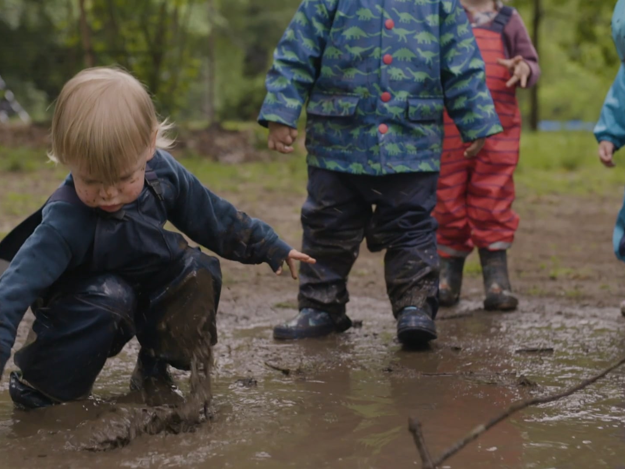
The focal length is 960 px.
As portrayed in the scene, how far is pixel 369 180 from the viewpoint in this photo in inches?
155

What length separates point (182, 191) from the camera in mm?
3034

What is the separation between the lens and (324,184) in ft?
13.0

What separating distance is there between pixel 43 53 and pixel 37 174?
15.0m

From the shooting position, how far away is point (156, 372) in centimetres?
310

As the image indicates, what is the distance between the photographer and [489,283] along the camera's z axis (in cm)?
460

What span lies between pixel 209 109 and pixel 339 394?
12559mm

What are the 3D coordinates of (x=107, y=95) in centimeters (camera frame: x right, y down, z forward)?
(-58, -39, 271)

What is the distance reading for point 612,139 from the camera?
4.40 m

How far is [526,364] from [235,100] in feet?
87.7

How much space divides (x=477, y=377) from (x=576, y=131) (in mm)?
13911

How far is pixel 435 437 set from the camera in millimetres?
2577

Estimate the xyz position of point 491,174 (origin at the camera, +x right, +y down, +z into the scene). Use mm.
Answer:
(862, -290, 4654)

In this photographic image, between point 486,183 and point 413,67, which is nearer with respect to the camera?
point 413,67

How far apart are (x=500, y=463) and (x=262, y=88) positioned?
26562 mm

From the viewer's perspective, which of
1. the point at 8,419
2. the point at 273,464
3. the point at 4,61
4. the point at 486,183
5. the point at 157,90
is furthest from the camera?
the point at 4,61

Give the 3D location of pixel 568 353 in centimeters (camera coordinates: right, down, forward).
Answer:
(96, 45, 363)

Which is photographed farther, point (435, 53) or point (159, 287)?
point (435, 53)

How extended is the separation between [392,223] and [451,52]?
2.40ft

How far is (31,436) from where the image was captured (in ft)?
8.55

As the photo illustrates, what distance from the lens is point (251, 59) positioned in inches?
1156

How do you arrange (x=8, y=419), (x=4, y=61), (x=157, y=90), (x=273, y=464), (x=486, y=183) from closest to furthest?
(x=273, y=464) < (x=8, y=419) < (x=486, y=183) < (x=157, y=90) < (x=4, y=61)

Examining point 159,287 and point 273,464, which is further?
point 159,287
